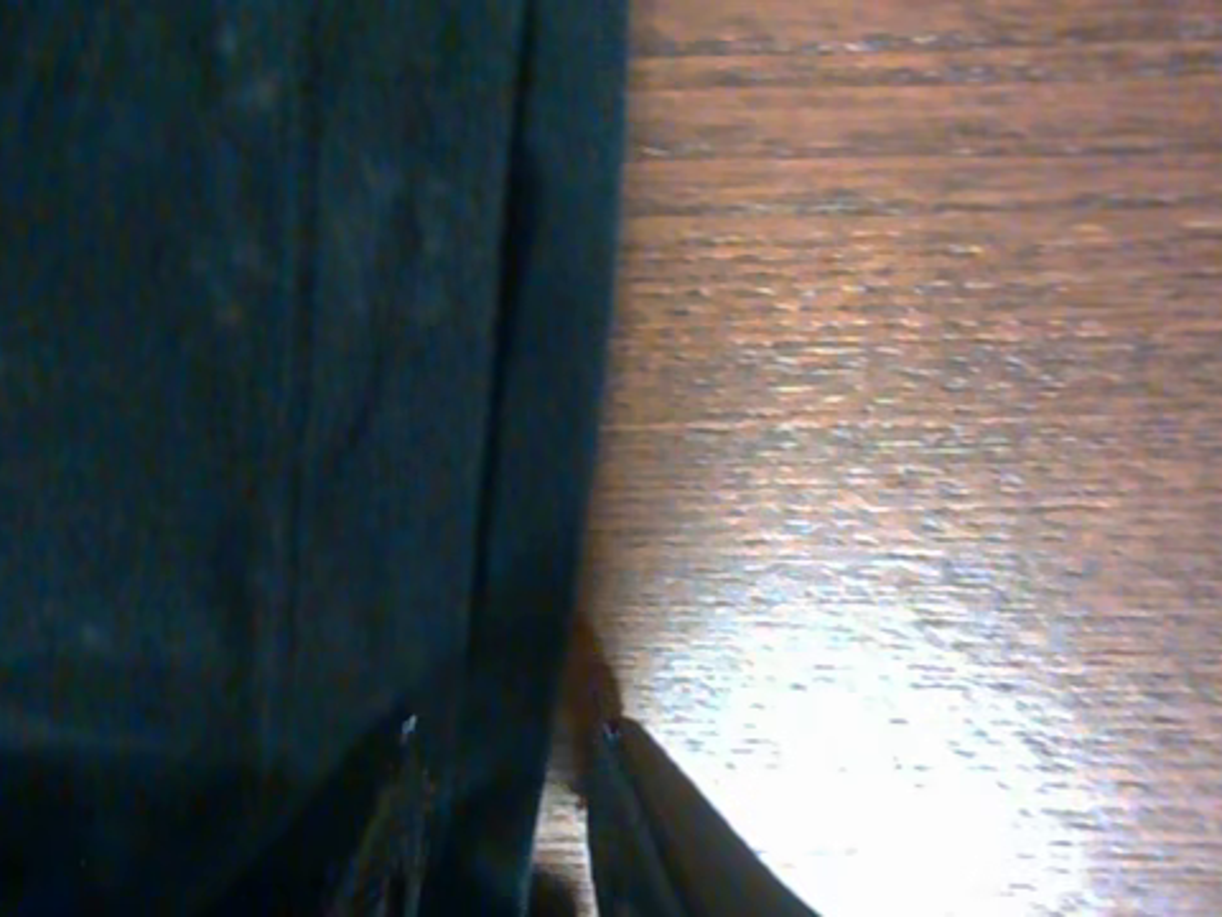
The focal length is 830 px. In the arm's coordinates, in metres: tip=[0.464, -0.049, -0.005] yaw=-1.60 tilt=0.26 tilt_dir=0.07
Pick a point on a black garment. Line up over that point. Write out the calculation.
Black garment: pixel (159, 258)
Where the gripper would land: (503, 751)
Offset right in the image ≈ -0.038 m
Offset up in the image ≈ 0.056 m
Image right, in the arm's axes = (cos(yaw), sin(yaw)) = (cos(-1.60), sin(-1.60)) = (-0.029, -1.000)
Image up, in the arm's axes = (-sin(yaw), cos(yaw)) = (1.000, -0.029)
Move = offset right × image right + offset up × image up = -0.038 × (-0.029, -1.000) + 0.056 × (1.000, -0.029) = (0.057, 0.036) m
New position = tip + move = (0.464, -0.049) + (0.057, 0.036) = (0.521, -0.013) m
Length of the move = √(0.057² + 0.036²) = 0.067 m
Lined up before moving (within 0.02 m)? 0.067 ≥ 0.02, so no
